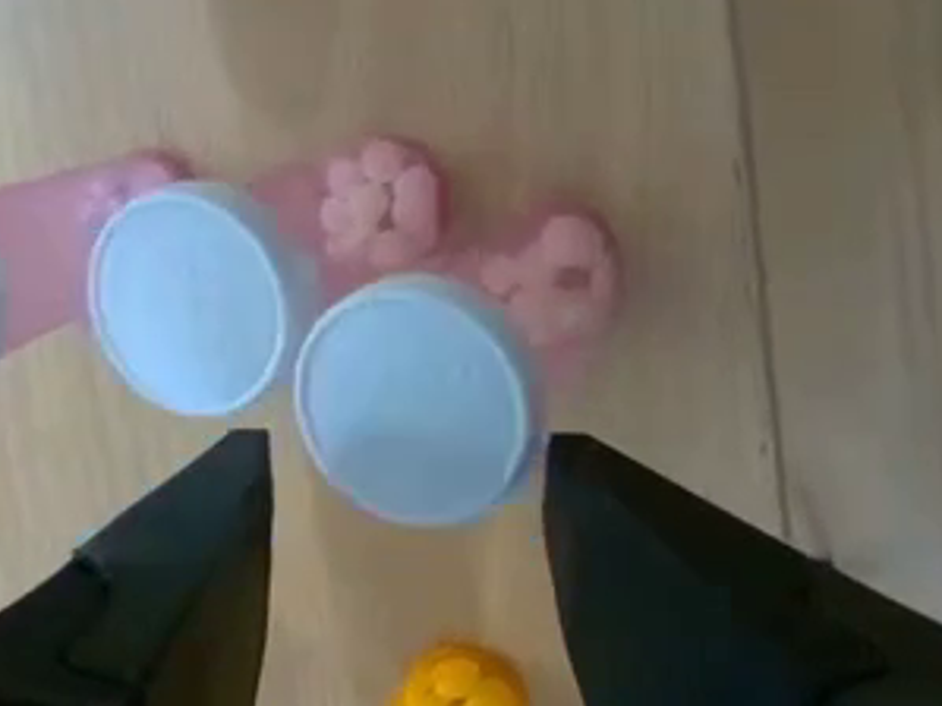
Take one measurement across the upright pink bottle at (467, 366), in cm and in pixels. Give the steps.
Actual size ≈ 2.3 cm
Opposite edges: (427, 271), (518, 485)
Size in the image = √((518 - 427)² + (485 - 271)²) = 233 px
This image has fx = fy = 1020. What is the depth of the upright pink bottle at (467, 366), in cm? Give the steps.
Depth = focal length · actual size / size in the image = 1020 · 2.3 / 233 = 10.1 cm
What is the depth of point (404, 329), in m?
0.101
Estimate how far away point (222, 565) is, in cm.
7.4
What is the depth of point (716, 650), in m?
0.071
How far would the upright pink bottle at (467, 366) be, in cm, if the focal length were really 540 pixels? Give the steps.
Depth = focal length · actual size / size in the image = 540 · 2.3 / 233 = 5.3 cm
